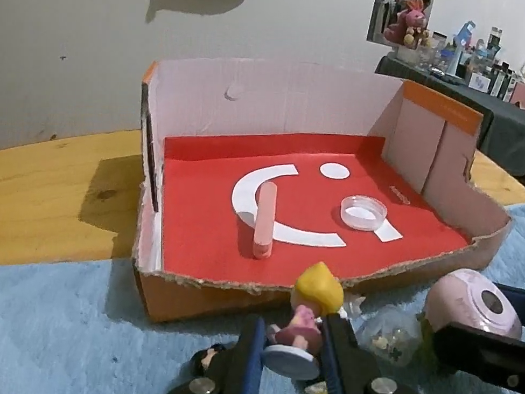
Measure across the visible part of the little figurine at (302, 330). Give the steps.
Actual span ≈ 4.6 cm
Opposite edges: (286, 376), (326, 265)
Span in pixels = √((326 − 286)² + (376 − 265)²) = 118 px
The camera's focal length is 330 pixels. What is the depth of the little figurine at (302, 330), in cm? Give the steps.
Depth = focal length × actual span / span in pixels = 330 × 4.6 / 118 = 12.9 cm
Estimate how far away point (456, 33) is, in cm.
121.3
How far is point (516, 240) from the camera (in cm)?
31.0
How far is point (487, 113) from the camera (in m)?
0.794
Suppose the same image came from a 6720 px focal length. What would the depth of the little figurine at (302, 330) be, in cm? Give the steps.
Depth = focal length × actual span / span in pixels = 6720 × 4.6 / 118 = 262.0 cm
